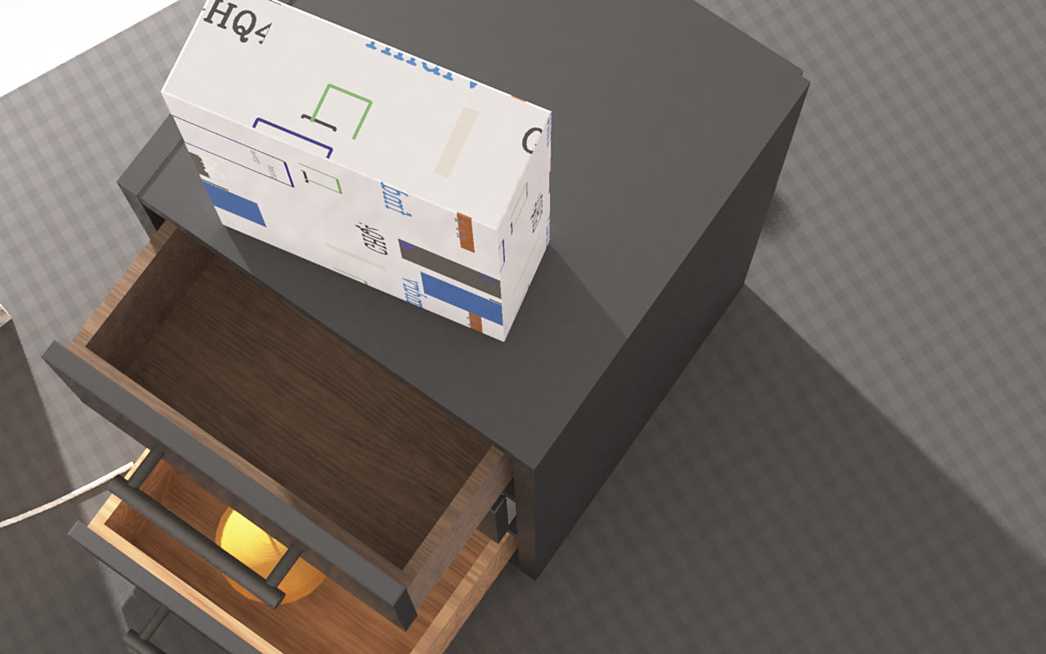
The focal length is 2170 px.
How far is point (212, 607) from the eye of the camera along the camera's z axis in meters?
1.44

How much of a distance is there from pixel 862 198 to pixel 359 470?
51.9 cm

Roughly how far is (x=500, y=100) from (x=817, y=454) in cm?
65.3

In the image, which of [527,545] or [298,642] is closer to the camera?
[527,545]

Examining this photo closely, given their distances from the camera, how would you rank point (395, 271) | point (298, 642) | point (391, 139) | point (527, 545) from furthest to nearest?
point (298, 642) > point (527, 545) > point (395, 271) > point (391, 139)

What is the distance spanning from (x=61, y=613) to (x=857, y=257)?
63.4 cm

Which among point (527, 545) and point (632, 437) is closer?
point (527, 545)

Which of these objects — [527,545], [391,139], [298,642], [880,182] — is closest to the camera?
[391,139]

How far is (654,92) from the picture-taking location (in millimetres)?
1203

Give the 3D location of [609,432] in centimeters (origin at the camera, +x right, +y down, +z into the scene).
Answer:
(5.5, 6.7, 137.9)

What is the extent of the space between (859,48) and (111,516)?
0.66 meters

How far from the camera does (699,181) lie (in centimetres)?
119.0

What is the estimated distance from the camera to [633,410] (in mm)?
1435

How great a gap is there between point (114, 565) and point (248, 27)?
0.53m

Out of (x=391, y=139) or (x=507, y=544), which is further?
(x=507, y=544)

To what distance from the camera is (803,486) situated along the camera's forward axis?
5.130 ft

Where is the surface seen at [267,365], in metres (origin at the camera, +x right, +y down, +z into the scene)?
(-0.153, 0.023, 1.299)

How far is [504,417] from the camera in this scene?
1157 millimetres

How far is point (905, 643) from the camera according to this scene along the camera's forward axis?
1534 millimetres

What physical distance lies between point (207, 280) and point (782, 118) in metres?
0.36

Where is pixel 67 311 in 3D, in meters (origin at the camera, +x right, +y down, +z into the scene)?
(-0.337, -0.011, 1.601)

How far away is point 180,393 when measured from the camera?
4.247 ft

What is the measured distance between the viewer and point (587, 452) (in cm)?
133.7
